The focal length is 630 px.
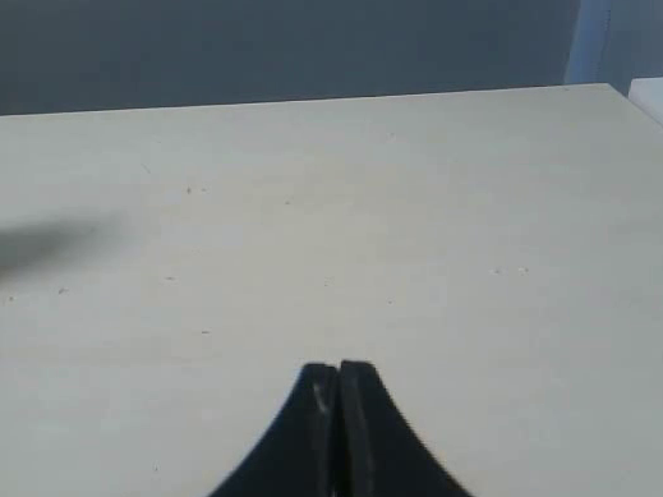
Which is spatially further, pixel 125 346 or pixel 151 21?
pixel 151 21

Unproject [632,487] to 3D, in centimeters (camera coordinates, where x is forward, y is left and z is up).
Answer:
(28.9, -13.7, -10.9)

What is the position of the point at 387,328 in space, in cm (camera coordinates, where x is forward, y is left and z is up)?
(37.8, -3.4, -4.8)

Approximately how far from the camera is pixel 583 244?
438mm

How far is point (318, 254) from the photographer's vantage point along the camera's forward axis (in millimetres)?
440

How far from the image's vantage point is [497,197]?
49.1cm

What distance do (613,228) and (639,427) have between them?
18.0 centimetres

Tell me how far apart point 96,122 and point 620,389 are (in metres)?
0.526

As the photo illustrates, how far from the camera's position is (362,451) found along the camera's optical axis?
85mm

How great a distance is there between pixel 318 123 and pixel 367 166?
0.324ft

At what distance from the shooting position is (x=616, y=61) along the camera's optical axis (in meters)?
0.788

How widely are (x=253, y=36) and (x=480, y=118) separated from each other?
0.303 m

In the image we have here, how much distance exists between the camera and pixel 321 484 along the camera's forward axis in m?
0.077

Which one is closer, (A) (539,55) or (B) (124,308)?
(B) (124,308)

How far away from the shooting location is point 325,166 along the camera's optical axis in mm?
541

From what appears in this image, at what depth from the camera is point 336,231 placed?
1.514 ft

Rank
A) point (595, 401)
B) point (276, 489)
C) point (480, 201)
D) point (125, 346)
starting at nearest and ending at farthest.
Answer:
point (276, 489) → point (595, 401) → point (125, 346) → point (480, 201)

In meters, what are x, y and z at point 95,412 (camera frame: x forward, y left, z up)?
(0.337, 0.124, -0.086)

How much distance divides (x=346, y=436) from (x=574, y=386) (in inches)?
11.03

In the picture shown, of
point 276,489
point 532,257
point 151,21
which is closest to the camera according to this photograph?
point 276,489

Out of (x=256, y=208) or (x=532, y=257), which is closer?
(x=532, y=257)

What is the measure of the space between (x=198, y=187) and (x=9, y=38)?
391 mm

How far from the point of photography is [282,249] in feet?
1.466
